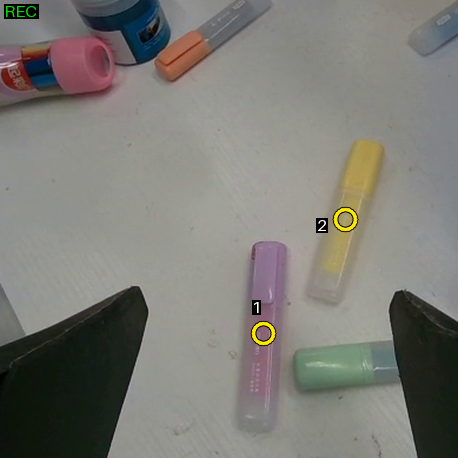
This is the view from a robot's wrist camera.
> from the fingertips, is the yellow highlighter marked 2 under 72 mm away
No.
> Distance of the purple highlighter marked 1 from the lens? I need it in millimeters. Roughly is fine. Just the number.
282
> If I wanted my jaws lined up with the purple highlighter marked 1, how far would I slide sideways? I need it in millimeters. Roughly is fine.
left: 8
